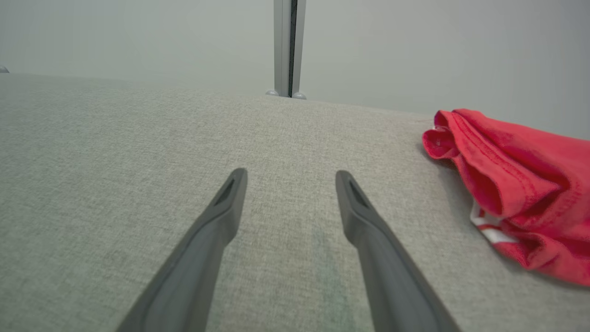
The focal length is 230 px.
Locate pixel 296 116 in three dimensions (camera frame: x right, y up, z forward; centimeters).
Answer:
(0.3, 4.8, 23.8)

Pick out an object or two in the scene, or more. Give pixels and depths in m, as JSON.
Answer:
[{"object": "grey upright post", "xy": [286, 46], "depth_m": 0.512}]

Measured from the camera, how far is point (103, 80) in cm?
30.5

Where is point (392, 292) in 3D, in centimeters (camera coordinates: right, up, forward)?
(2.5, -3.4, 5.7)

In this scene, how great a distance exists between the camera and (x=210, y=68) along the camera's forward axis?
569mm

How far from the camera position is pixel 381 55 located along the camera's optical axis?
0.484m

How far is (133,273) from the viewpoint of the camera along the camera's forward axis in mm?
105

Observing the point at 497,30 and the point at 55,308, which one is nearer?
the point at 55,308

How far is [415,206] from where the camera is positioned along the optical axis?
0.148 metres

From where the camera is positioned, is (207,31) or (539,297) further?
(207,31)

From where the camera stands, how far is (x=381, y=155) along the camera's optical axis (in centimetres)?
19.1

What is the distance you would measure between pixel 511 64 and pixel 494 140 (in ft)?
1.490

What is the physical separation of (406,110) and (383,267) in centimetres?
56.6

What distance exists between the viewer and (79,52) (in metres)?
0.612

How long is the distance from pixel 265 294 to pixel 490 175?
13.6 cm

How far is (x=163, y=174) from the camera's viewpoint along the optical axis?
0.156 metres

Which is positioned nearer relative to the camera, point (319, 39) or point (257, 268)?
point (257, 268)

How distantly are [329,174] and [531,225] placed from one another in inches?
4.49
